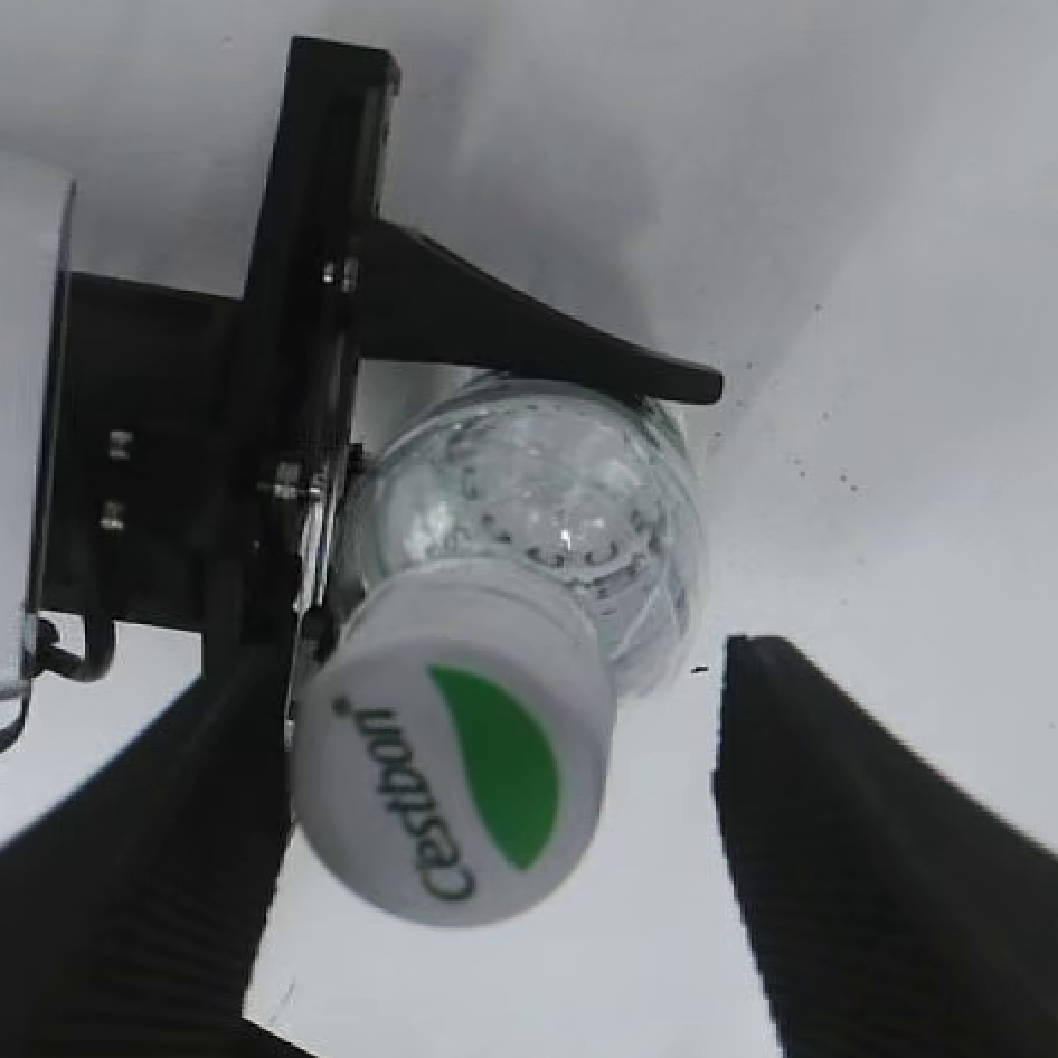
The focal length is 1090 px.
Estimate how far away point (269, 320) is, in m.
0.20
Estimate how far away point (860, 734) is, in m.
0.10
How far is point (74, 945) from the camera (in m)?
0.07
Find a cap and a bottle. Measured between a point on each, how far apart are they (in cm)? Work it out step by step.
Cap: at (457, 716), depth ~ 10.6 cm
Bottle: at (468, 665), depth ~ 10.6 cm
Difference in the image plane ~ 0.5 cm
Depth difference = 10.6 - 10.6 = 0.0 cm
Distance = sqrt(difference in the image plane**2 + depth difference**2) = sqrt(0.5**2 + 0.0**2) = 0.5 cm
